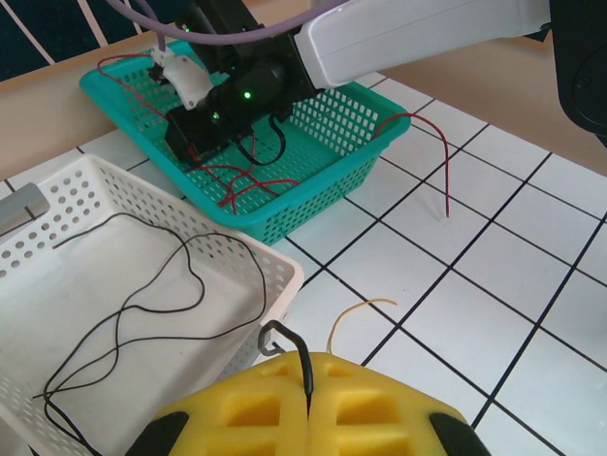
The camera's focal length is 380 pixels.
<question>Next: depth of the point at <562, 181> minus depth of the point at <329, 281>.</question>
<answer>Approximately 114 mm</answer>
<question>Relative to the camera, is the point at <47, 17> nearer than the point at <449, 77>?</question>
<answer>Yep</answer>
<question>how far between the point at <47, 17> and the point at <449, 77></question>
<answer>Approximately 612 mm</answer>
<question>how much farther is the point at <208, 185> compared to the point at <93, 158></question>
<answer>Approximately 89 mm</answer>
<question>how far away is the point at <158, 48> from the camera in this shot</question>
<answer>Approximately 436 mm</answer>
